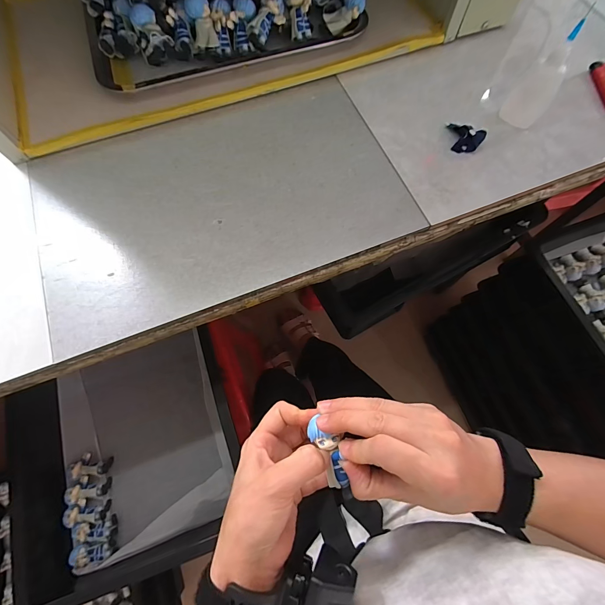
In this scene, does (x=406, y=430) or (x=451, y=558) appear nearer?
(x=406, y=430)

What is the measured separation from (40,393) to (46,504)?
6.50 inches

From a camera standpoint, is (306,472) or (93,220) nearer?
(306,472)

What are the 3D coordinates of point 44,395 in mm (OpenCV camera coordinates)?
(-419, 152, 529)

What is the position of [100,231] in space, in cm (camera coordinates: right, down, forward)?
(-21.9, -7.7, 35.3)

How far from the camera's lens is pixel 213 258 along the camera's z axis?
0.34m

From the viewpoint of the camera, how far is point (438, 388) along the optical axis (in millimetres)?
1008

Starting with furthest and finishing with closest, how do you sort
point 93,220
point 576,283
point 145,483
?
1. point 576,283
2. point 145,483
3. point 93,220

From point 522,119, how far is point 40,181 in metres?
0.57

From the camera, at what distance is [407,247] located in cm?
35.9

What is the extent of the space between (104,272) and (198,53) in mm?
297

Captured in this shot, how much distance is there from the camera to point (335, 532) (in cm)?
37.7

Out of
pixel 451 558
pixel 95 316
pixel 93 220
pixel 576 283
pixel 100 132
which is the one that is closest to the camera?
pixel 451 558

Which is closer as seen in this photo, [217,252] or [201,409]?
[217,252]

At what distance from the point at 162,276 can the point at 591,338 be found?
0.61 m

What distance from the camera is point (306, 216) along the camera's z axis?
360 mm

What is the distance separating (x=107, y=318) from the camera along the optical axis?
318mm

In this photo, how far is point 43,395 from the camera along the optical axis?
52.7 cm

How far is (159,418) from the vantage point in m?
0.55

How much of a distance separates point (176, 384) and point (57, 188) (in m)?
0.33

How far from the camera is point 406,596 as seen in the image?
22.8cm

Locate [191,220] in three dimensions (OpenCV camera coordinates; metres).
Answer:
(-0.121, -0.090, 0.356)

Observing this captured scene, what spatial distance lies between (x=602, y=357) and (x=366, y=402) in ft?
1.55
